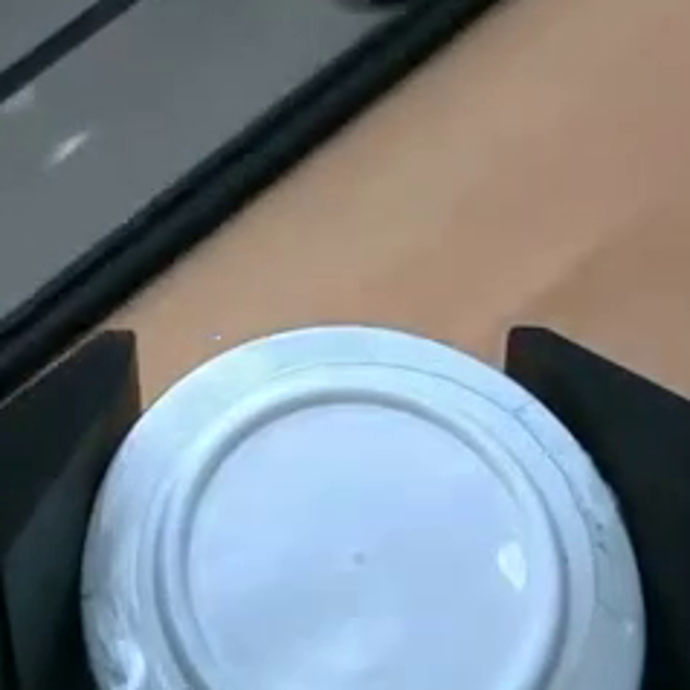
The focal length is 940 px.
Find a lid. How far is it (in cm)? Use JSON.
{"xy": [340, 578], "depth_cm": 7.7}
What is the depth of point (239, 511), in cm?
8.1
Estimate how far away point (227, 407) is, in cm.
8.7
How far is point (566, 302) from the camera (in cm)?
34.0
